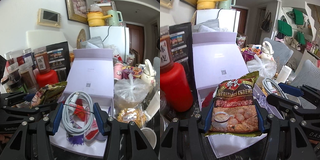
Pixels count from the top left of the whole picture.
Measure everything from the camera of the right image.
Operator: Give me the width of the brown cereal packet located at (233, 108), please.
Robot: 0.048m
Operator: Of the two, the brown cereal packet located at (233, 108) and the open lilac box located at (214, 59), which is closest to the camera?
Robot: The brown cereal packet
